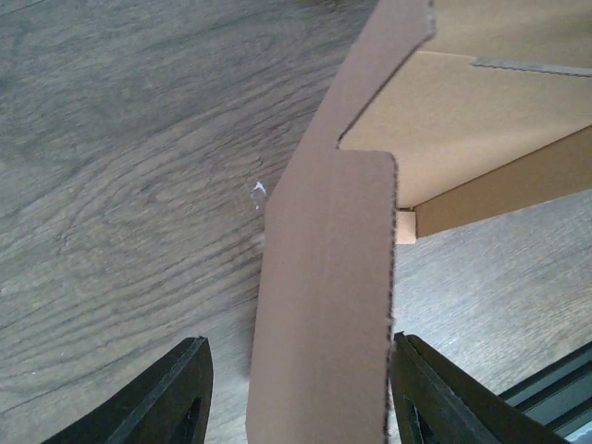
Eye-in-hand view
The scene depth at the spot at (30, 166) is 29 centimetres.
The spot at (242, 333) and the spot at (166, 114) sit about 19 centimetres from each other.
In this image, the depth of the spot at (16, 270) is roughly 28 centimetres.
Measured from the camera, the spot at (470, 325) is 33 centimetres away.
The scene depth at the spot at (242, 333) is 30 centimetres.
